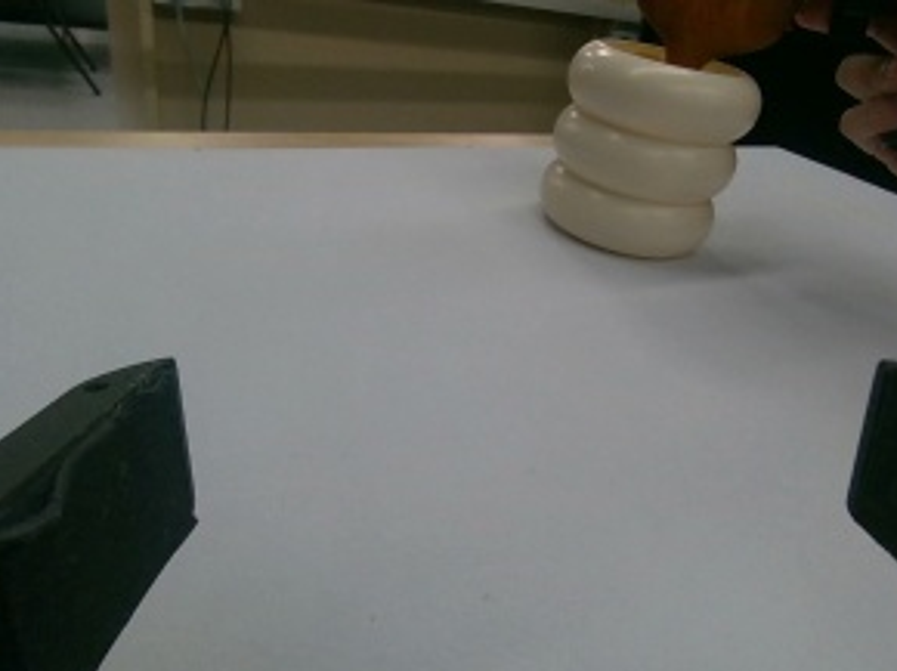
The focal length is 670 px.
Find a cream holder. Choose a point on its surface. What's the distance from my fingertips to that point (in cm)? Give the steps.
Where the fingertips would meet: at (508, 383), depth ≈ 11.2 cm
Cream holder: at (651, 125), depth ≈ 33.9 cm
Ahead = object depth - fingertip depth = 33.9 - 11.2 = 22.7 cm
Right of the fingertips ≈ 9.3 cm
Down from the fingertips ≈ -12.7 cm
Straight-line distance = √(ahead² + right² + down²) = √(22.7² + 9.3² + (-12.7)²) = 27.6 cm
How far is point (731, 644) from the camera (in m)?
0.172
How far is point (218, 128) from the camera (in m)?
1.525
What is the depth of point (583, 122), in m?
0.363
